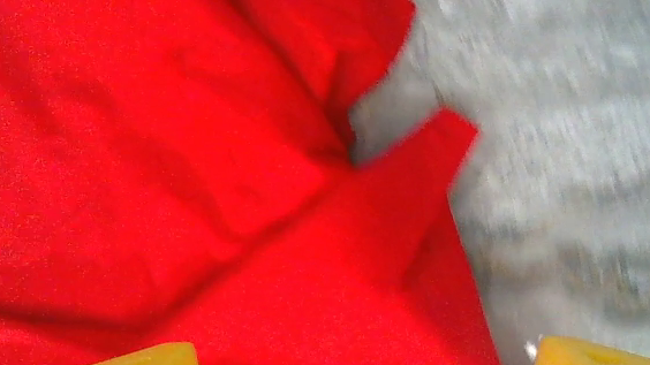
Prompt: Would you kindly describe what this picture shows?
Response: A piece of bright red fabric lies on a blurry, light grey surface, with two yellow gripper tips at the bottom edge of the view.

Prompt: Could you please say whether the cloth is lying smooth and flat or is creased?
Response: The cloth is creased, with some folds in it.

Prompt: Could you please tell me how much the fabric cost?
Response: Sorry, the photo can't show its price.

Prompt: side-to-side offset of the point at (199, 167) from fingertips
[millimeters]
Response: left 71

